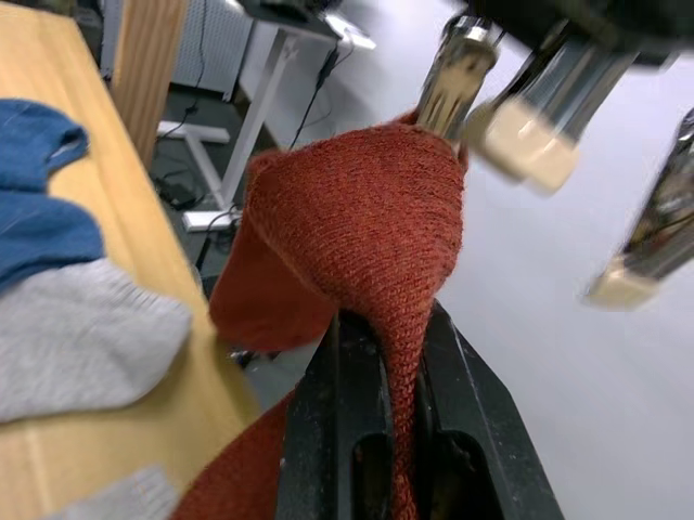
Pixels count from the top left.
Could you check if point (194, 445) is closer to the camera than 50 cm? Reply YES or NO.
YES.
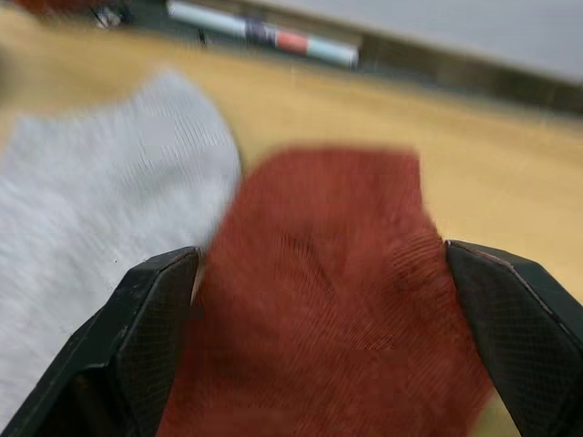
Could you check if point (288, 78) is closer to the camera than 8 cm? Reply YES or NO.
NO.
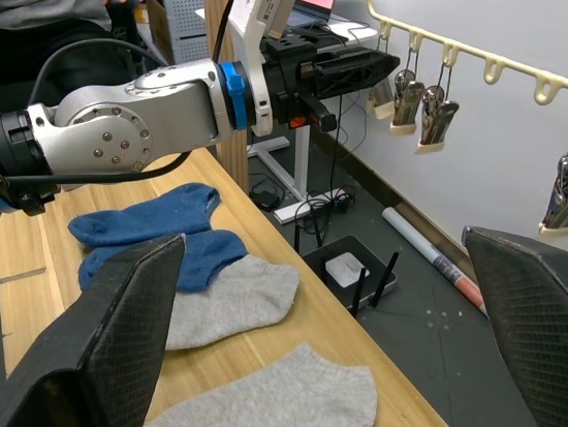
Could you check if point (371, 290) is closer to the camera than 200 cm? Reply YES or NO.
YES.
